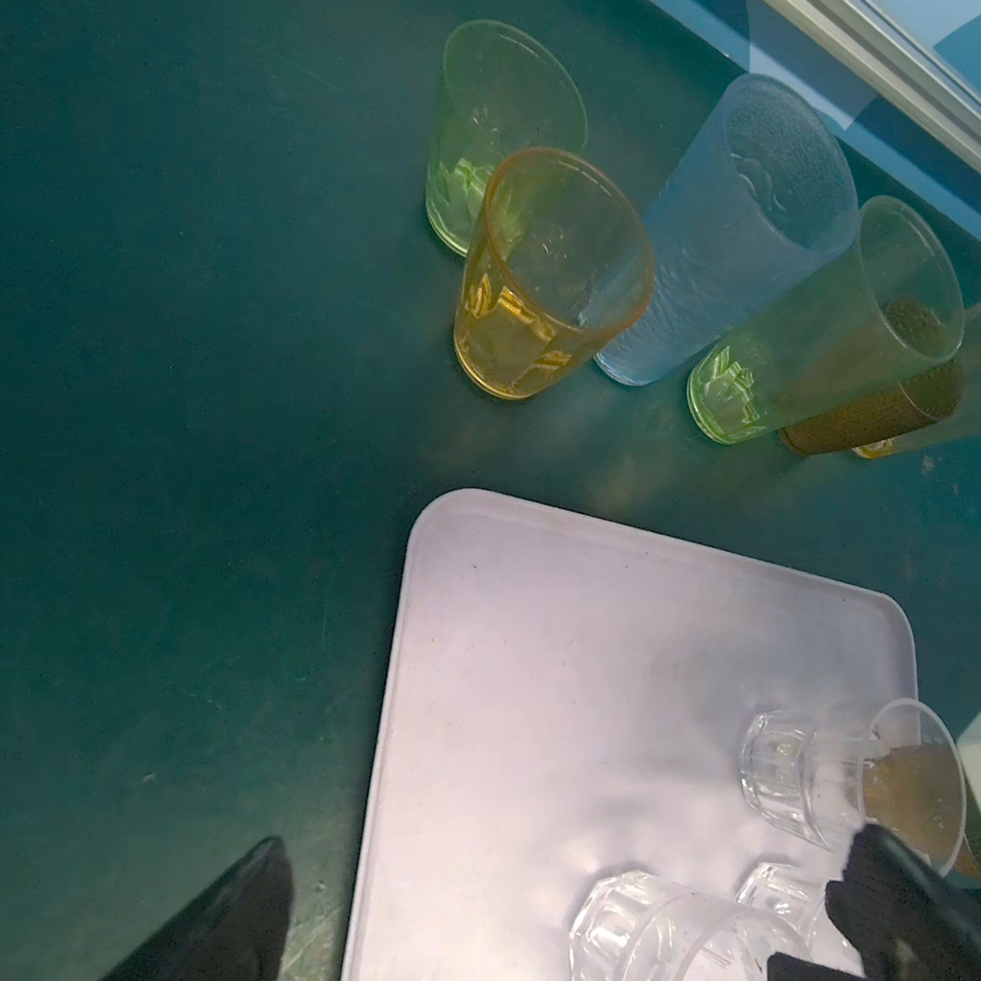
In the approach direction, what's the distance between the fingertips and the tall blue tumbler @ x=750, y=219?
About 19.4 centimetres along the axis.
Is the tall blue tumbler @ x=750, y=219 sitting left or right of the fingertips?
The tall blue tumbler @ x=750, y=219? right.
